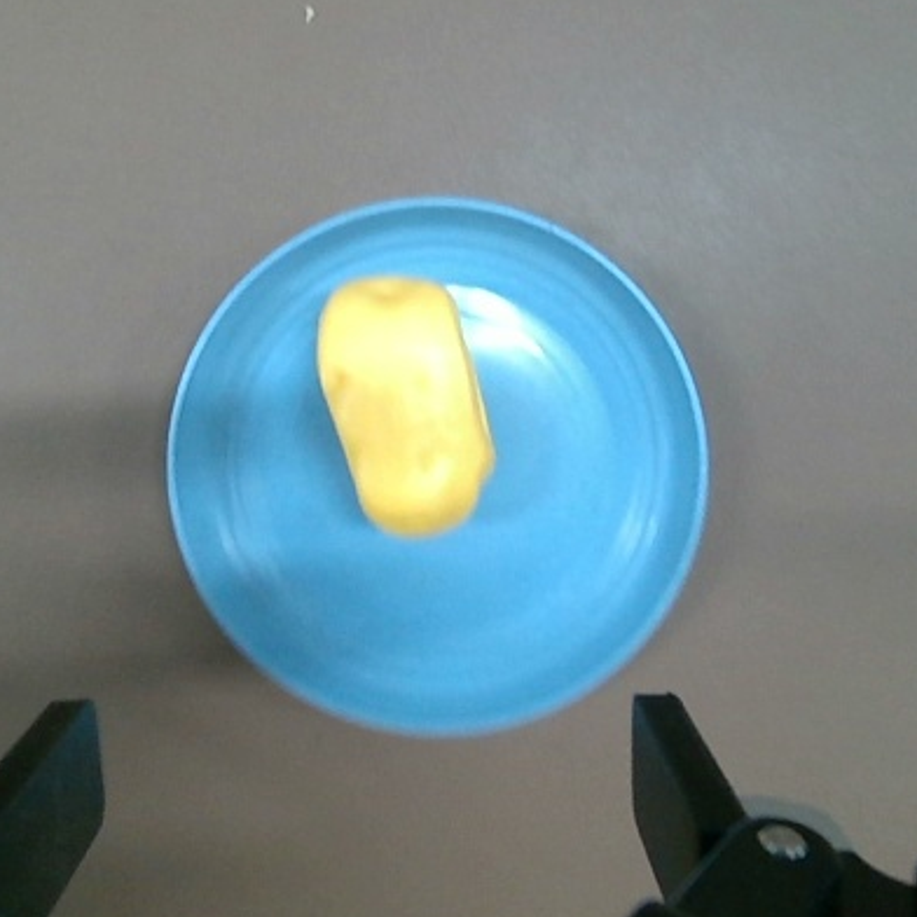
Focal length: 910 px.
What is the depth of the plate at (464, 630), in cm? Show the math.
Actual size: about 19.8 cm
Edges: (169, 465), (707, 465)
Apparent size = 707 - 169 = 538 px
Distance = focal length * actual size / apparent size = 910 * 19.8 / 538 = 33.5 cm
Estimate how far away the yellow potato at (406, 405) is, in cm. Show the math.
Actual size: about 9.0 cm
Edges: (369, 279), (443, 530)
Apparent size = sqrt((443 - 369)^2 + (530 - 279)^2) = 262 px
Distance = focal length * actual size / apparent size = 910 * 9.0 / 262 = 31.3 cm
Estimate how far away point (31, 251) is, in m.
0.353
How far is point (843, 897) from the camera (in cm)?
9.8
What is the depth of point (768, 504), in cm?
35.1
